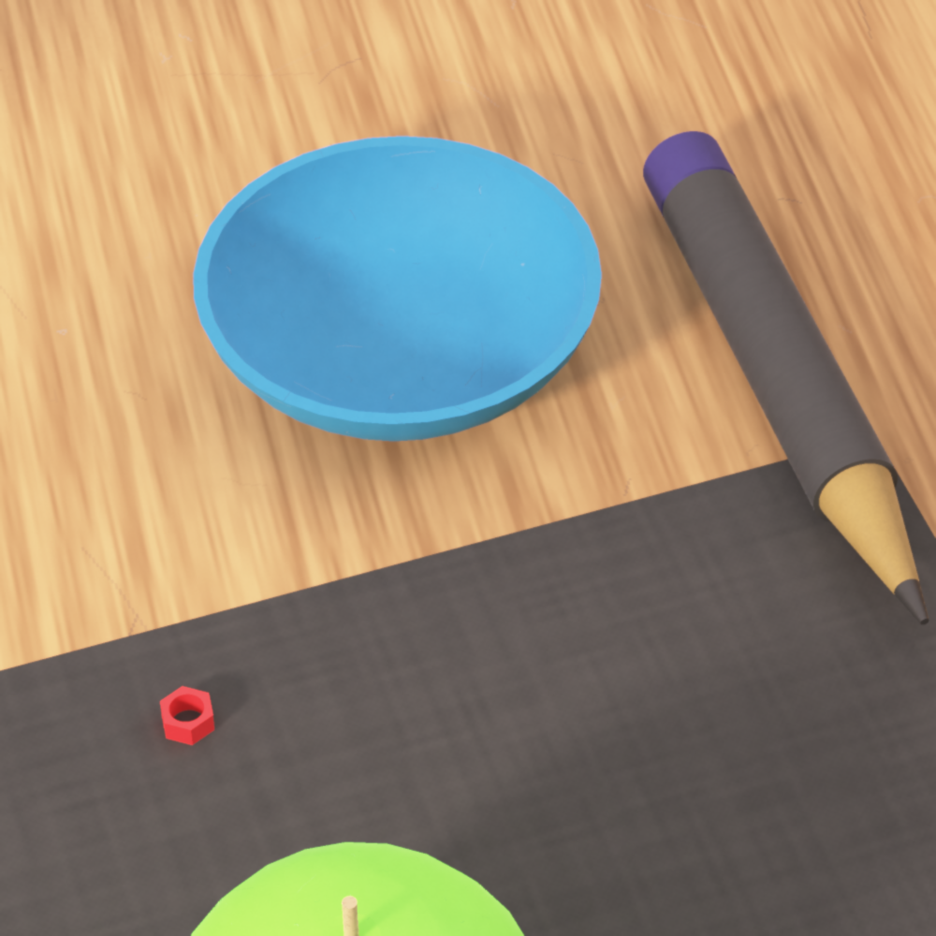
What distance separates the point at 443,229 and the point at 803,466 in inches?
4.19

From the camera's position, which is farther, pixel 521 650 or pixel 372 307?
pixel 372 307

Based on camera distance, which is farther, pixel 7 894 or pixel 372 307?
pixel 372 307

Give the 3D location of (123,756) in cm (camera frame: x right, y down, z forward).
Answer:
(-6.8, 5.7, 64.6)

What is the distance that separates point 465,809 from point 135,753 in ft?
0.22

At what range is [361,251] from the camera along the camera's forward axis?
732 mm

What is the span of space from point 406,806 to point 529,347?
0.12 metres

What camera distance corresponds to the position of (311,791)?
640 mm

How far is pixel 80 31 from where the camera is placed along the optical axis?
79.2cm

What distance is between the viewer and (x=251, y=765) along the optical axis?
64.4 centimetres

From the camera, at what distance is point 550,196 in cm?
71.7

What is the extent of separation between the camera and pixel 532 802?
2.091 ft

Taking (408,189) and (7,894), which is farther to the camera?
(408,189)

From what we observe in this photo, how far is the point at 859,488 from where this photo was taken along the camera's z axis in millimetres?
669

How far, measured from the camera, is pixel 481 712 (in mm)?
652

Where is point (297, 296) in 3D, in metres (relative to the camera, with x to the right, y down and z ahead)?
(-0.038, -0.038, 0.724)

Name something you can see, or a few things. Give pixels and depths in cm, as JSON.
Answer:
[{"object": "marker", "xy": [783, 356], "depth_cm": 69.2}, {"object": "nut", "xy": [187, 703], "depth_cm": 65.2}]
